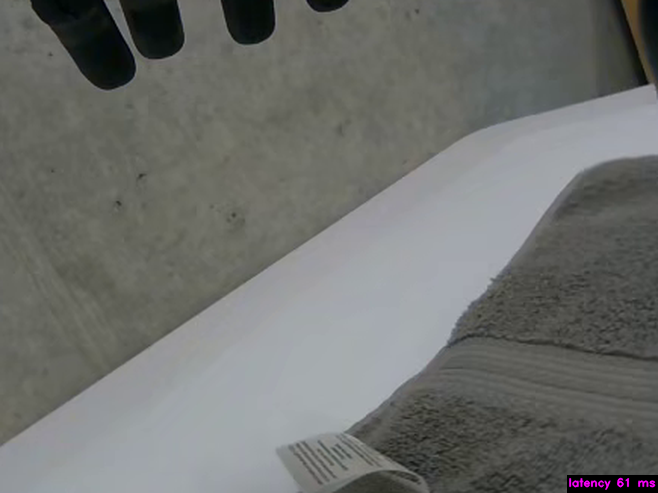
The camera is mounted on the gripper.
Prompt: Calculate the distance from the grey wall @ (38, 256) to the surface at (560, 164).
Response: Around 0.530 m.

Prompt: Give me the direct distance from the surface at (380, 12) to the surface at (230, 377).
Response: Around 0.602 m.

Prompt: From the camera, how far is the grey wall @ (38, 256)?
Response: Around 0.598 m.

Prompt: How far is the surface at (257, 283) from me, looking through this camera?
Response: Around 0.695 m.

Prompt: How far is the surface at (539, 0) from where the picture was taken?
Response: Around 1.076 m.

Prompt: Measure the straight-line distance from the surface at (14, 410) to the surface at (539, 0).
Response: Around 1.051 m.

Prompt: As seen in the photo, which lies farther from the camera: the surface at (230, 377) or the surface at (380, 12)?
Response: The surface at (380, 12).

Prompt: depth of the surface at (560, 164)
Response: Around 0.585 m.

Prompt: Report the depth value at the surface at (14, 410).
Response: Around 0.582 m.

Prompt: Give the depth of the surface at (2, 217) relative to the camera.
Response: Around 0.582 m.

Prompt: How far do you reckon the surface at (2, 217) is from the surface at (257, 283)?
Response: Around 0.271 m.

